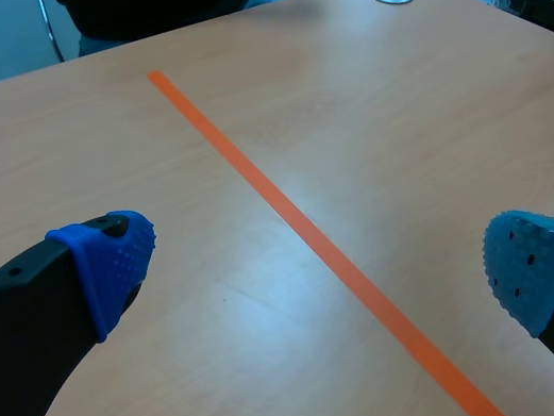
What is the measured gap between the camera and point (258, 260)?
37.3cm

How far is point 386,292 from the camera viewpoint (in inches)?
13.87

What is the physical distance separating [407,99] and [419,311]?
0.30 metres

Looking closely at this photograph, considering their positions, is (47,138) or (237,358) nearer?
(237,358)

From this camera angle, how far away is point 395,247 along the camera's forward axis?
382 millimetres

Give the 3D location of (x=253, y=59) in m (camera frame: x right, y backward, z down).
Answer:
(-0.033, -0.588, -0.209)

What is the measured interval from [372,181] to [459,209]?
91 millimetres

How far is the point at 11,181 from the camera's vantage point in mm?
436

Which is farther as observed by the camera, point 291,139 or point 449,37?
point 449,37

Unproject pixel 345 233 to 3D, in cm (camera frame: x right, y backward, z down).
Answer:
(6.4, -39.3, 2.4)

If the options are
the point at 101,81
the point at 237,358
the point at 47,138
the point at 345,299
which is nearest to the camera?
the point at 237,358

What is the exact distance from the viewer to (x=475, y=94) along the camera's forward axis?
543 mm

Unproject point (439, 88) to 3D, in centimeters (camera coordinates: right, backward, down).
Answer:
(21.6, -54.9, -15.8)

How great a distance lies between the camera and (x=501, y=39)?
63.9 centimetres

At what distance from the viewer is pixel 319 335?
0.33 metres

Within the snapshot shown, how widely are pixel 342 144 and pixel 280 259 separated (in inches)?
6.73

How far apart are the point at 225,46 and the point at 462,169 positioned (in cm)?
37.1

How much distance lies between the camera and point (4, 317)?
0.07m

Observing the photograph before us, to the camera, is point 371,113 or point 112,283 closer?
point 112,283

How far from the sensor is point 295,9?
2.248 feet

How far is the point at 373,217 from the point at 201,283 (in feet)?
0.57

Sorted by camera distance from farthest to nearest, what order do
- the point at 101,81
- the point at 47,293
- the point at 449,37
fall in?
the point at 449,37 → the point at 101,81 → the point at 47,293

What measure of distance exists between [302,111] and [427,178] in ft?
0.56
